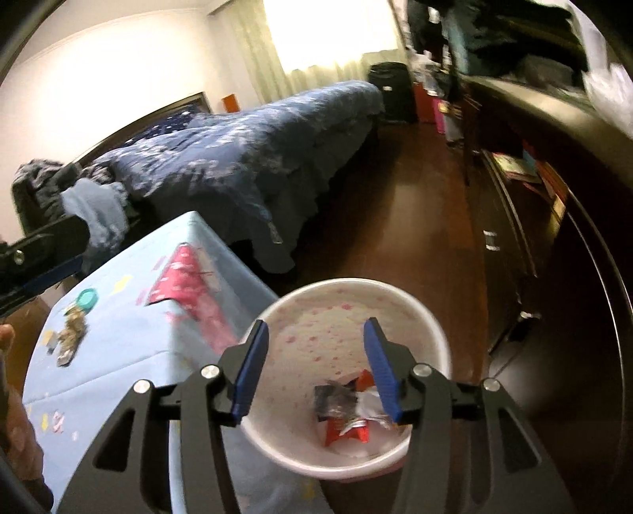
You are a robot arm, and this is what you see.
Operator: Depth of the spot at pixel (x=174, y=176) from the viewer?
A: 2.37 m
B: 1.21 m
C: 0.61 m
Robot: C
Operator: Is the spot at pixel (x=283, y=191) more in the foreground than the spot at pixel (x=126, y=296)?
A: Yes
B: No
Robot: B
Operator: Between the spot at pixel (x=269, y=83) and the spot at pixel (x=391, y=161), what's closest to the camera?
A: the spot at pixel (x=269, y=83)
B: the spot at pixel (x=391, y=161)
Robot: B
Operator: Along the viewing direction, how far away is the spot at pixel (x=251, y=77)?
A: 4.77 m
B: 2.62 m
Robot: B
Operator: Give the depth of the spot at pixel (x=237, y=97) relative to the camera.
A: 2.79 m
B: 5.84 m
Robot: A
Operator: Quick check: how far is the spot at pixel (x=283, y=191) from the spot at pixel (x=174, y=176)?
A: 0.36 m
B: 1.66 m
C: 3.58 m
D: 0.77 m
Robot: A
